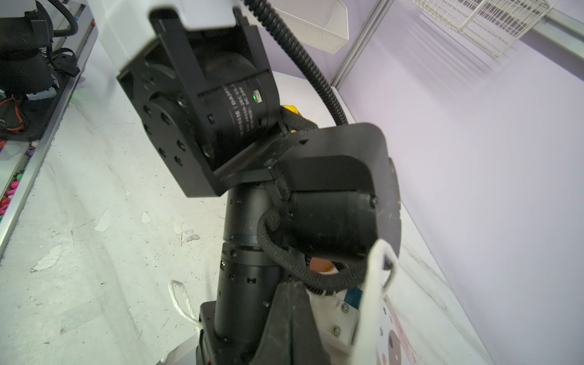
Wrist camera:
Operator: Is point (54, 232) more than 10 centimetres from where the picture was taken? Reply YES or NO.
Robot: YES
Operator: Between point (398, 94) and point (161, 99), how far is it? Roughly is fine.
Robot: 67 centimetres
Operator: Is point (445, 115) set back farther from the camera than point (531, 57)? Reply YES or NO.
Robot: YES
Operator: When you look at this photo, can you tell me which of the two, point (398, 94) or point (351, 155), is positioned farther away from the camera that took it?
Robot: point (398, 94)
Operator: depth of point (223, 84)
Roughly is fine.
Robot: 11 centimetres
Operator: How far from the camera would you say point (161, 99) is? Roughly is fine.
Robot: 10 centimetres
